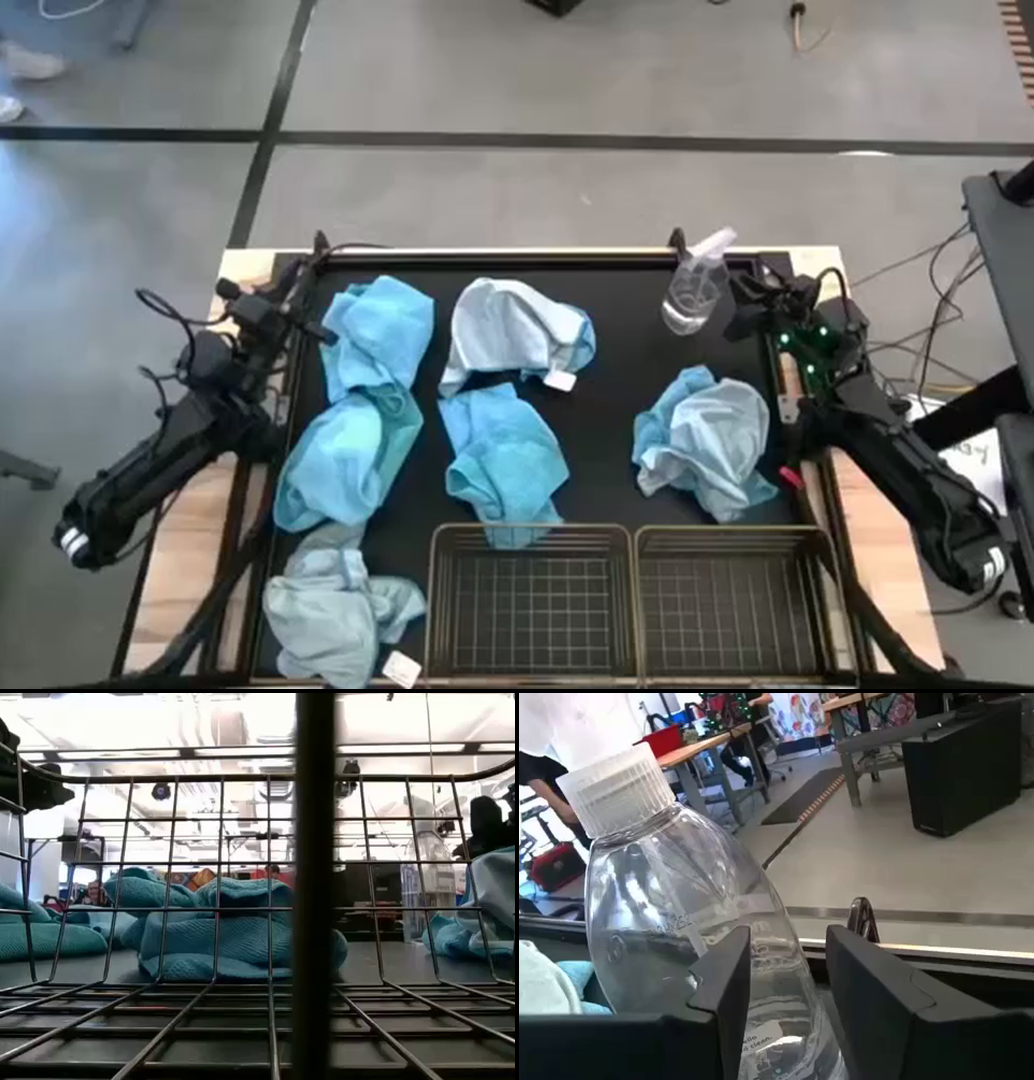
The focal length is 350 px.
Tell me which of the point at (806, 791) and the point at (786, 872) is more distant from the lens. point at (806, 791)
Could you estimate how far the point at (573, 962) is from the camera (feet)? 1.5
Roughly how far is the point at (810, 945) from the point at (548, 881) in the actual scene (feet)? 13.2
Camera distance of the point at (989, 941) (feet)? 4.2
